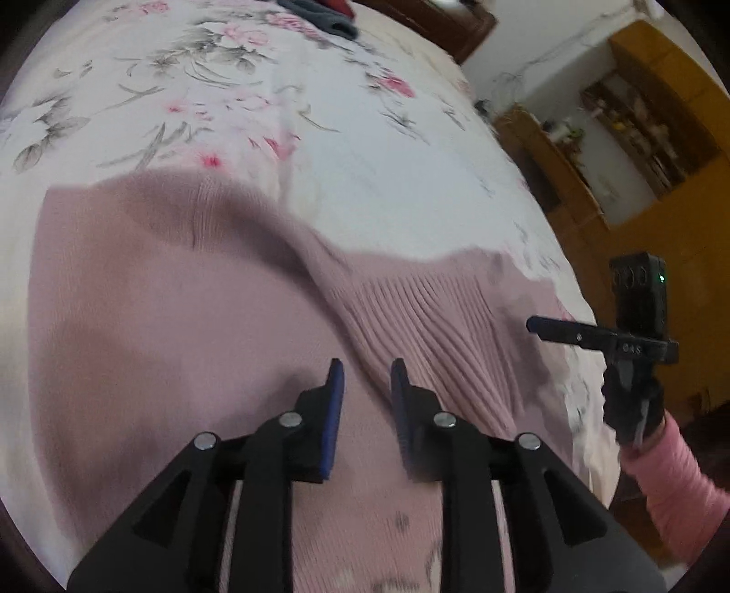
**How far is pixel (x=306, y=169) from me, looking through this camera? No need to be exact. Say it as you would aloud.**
Eight inches

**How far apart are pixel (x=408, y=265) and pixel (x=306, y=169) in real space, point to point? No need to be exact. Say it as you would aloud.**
Four inches

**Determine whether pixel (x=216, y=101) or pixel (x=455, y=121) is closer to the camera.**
Pixel (x=216, y=101)

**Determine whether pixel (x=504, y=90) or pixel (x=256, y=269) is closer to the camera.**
Pixel (x=256, y=269)

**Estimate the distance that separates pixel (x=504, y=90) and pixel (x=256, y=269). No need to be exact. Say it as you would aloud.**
Eighty-nine inches

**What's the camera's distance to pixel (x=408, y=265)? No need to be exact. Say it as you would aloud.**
Nine inches

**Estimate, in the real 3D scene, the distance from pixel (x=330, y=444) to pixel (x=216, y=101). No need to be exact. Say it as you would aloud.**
Ten inches

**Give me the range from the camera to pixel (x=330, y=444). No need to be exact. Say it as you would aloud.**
Three inches

